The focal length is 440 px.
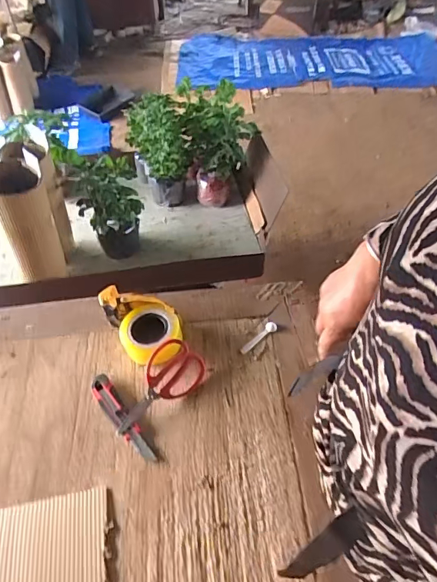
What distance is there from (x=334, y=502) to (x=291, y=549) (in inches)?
9.59

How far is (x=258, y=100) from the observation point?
2.587 m

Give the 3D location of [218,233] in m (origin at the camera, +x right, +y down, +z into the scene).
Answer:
(-0.001, -0.179, 1.350)

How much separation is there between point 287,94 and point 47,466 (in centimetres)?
250.9

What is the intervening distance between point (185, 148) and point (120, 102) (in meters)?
1.657

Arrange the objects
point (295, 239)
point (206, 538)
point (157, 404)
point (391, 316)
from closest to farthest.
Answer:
point (391, 316) → point (206, 538) → point (157, 404) → point (295, 239)

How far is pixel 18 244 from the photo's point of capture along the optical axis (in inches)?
39.77

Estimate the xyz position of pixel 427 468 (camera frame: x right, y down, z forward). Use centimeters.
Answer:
(10.5, 9.0, 21.7)

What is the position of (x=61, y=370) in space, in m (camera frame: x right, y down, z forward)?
(-0.293, 0.149, 0.819)

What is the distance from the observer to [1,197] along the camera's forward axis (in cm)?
87.3

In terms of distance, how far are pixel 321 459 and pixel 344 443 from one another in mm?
107

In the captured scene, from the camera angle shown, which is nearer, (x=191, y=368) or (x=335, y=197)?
(x=191, y=368)

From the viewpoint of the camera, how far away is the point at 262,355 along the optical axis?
2.691 ft

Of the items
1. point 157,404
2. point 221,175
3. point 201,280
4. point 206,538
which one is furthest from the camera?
point 221,175

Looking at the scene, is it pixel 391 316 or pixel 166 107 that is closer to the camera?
pixel 391 316

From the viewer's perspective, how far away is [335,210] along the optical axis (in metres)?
2.110

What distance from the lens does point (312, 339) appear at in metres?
0.832

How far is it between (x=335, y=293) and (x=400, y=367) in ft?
0.920

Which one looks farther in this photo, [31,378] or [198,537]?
[31,378]

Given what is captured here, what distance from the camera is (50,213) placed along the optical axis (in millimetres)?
993

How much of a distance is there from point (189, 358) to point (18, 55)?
2.218 m

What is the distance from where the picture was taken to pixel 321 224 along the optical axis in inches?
80.67

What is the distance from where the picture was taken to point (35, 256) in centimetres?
107.6
